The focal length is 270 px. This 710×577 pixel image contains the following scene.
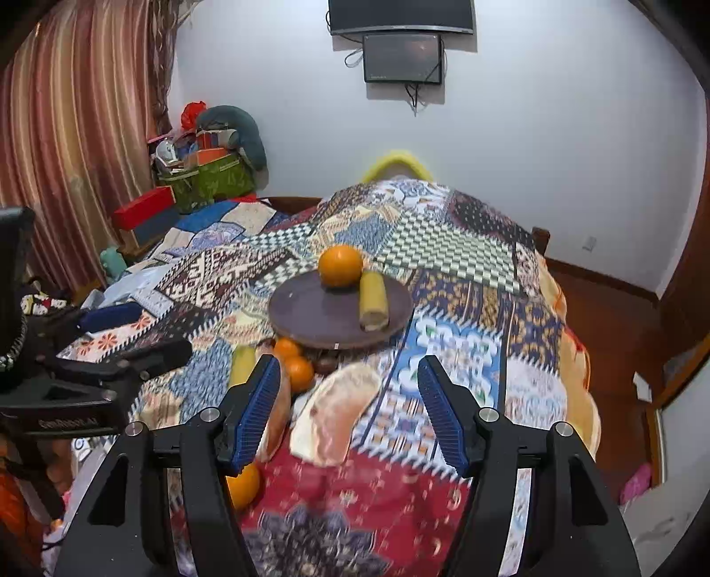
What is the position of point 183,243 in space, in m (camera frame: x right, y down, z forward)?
(-0.629, -0.195, 0.914)

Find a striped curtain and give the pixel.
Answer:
[66, 132]

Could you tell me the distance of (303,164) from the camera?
1.58 metres

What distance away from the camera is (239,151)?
151.4 cm

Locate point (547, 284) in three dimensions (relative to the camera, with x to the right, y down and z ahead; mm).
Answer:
(443, -22, 489)

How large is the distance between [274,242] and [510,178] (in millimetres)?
1307

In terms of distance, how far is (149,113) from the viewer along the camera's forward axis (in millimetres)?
1271

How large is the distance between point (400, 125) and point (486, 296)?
124.3 centimetres

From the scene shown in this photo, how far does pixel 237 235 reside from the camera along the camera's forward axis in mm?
975

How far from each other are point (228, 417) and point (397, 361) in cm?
25.0

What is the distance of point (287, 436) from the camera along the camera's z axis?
0.751 ft

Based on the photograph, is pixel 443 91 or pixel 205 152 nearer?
pixel 443 91

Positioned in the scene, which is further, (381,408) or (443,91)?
(443,91)

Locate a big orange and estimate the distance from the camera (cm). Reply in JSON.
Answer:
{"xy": [242, 486], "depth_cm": 16.1}

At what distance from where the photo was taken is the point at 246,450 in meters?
0.07

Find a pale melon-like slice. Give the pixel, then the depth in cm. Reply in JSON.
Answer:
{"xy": [333, 412], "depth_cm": 23.5}

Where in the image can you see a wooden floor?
(621, 320)

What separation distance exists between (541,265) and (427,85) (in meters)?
1.12

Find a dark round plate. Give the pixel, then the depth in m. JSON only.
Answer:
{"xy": [310, 318], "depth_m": 0.362}

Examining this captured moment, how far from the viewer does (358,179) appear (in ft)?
5.04

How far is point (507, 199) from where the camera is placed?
127.8 cm

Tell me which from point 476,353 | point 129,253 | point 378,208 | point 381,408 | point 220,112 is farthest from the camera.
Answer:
point 220,112
